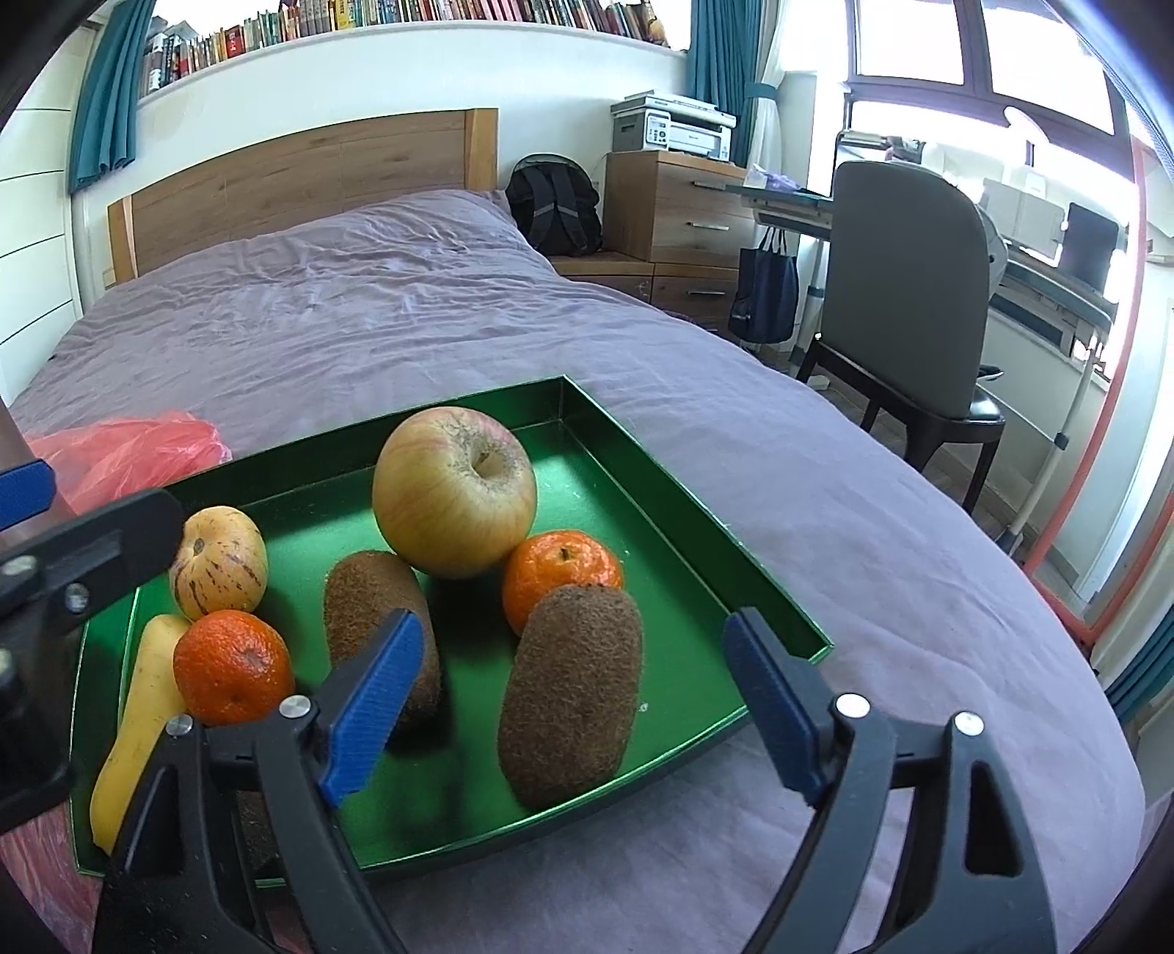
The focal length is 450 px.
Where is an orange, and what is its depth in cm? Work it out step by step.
Location: (556, 558)
Endpoints: (502, 596), (606, 548)
Apparent size = √((606 - 502)² + (596 - 548)²) = 115 px
Actual size ≈ 4.1 cm
Depth = focal length · actual size / apparent size = 450 · 4.1 / 115 = 16.0 cm
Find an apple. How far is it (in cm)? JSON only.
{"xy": [454, 492], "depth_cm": 15.3}
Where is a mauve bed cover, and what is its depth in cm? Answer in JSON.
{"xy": [401, 303], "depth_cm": 52.9}
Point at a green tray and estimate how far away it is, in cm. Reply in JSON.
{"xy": [438, 803], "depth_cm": 11.2}
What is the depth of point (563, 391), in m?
0.281
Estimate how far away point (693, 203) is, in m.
1.310
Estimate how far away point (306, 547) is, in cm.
19.6
